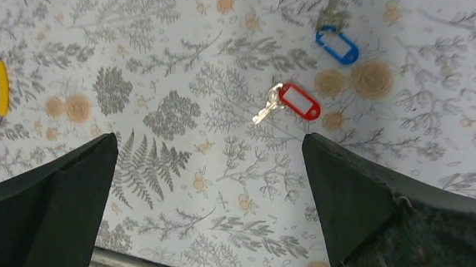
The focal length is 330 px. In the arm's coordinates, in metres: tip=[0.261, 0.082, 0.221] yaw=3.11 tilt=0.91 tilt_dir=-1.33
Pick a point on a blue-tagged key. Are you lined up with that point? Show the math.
Blue-tagged key: pixel (336, 43)
Where the gripper would land if lowered vertically: (278, 112)
Gap right in the image ≈ 0.059 m
Gap up in the image ≈ 0.073 m
Image right, in the arm's axes = (cos(yaw), sin(yaw)) = (cos(3.11), sin(3.11)) = (-1.000, 0.032)
Image up, in the arm's axes = (-sin(yaw), cos(yaw)) = (-0.032, -1.000)
Move = gap right × image right + gap up × image up = 0.059 × (-1.000, 0.032) + 0.073 × (-0.032, -1.000) = (-0.061, -0.071) m
Goal = tip + move = (0.261, 0.082) + (-0.061, -0.071) = (0.200, 0.011) m
Length of the move = √((-0.061)² + (-0.071)²) = 0.094 m
Lined up (within 0.02 m)? 0.094 ≥ 0.02, so no
